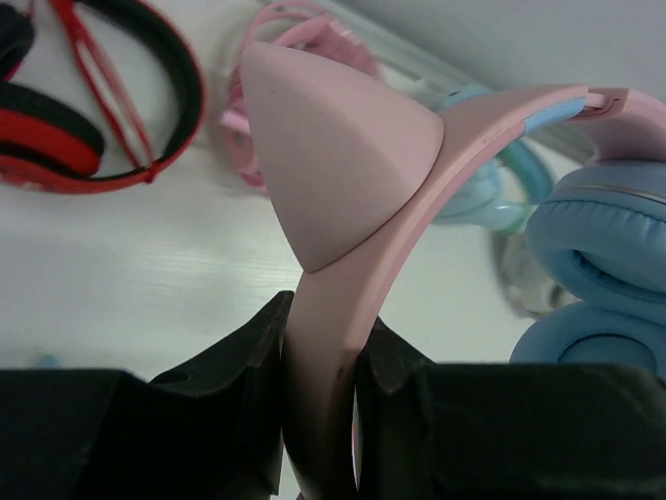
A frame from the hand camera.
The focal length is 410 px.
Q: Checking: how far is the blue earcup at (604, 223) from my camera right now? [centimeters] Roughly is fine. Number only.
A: 13
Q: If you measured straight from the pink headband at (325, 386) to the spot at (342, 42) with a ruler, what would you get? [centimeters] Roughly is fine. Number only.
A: 43
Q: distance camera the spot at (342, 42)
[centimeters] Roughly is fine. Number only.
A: 43
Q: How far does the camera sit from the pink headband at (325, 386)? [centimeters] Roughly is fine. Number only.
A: 9
